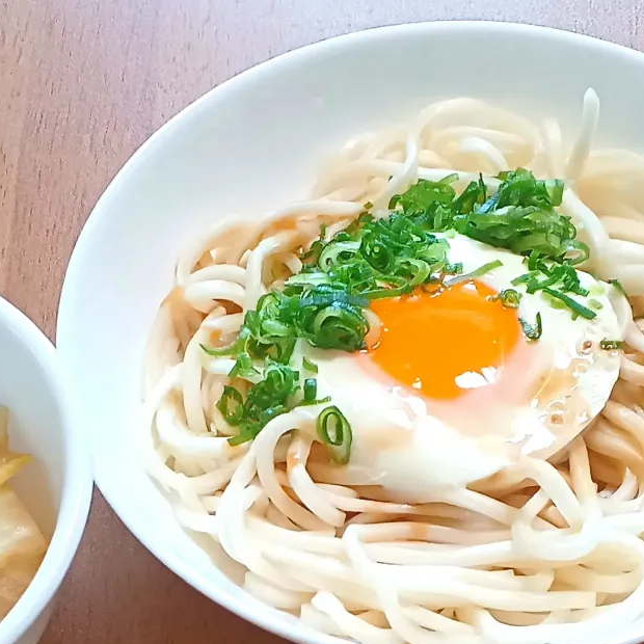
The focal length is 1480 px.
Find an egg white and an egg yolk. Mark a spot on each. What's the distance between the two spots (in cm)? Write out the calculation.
Egg white: at (466, 422), depth ≈ 37.7 cm
Egg yolk: at (445, 339), depth ≈ 38.6 cm
Difference across the image ≈ 2.2 cm
Depth difference = 38.6 − 37.7 = 0.9 cm
Total distance = √(difference across the image² + depth difference²) = √(2.2² + 0.9²) = 2.4 cm
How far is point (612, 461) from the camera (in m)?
0.394
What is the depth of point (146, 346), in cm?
40.5
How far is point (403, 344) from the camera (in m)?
0.386
